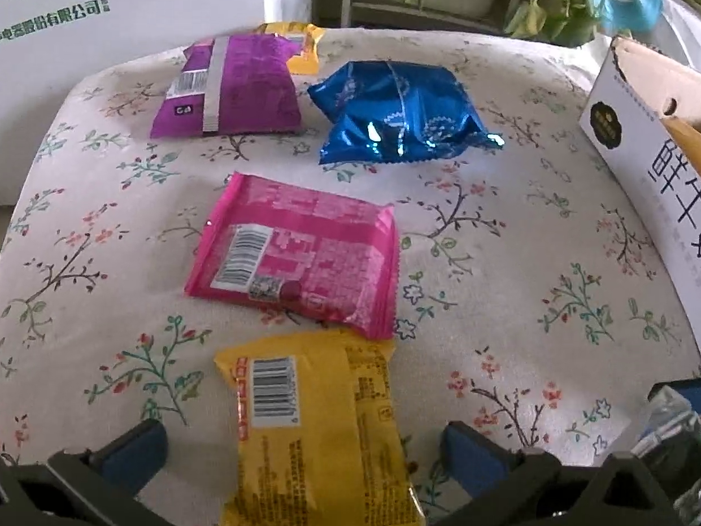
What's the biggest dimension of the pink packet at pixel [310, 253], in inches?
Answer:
3 in
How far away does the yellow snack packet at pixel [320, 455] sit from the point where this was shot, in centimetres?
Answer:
13 cm
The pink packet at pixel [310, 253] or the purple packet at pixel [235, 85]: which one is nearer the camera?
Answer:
the pink packet
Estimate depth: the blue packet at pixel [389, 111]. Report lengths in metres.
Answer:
0.17 m
